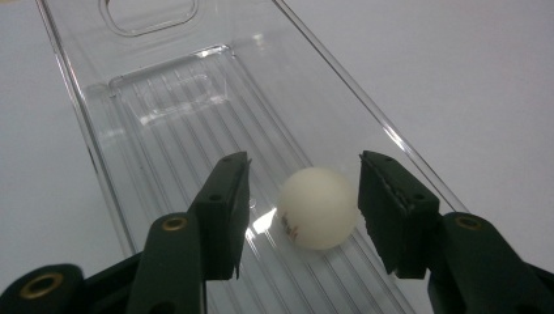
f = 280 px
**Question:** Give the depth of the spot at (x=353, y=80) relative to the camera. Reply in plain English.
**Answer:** Close to 214 millimeters.

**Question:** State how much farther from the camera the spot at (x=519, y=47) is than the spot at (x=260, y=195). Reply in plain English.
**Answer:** Approximately 85 millimeters.

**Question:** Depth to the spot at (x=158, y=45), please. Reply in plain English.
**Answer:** 212 millimeters.

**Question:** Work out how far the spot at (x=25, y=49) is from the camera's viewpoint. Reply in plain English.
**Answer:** The camera is 203 millimeters from the spot at (x=25, y=49).

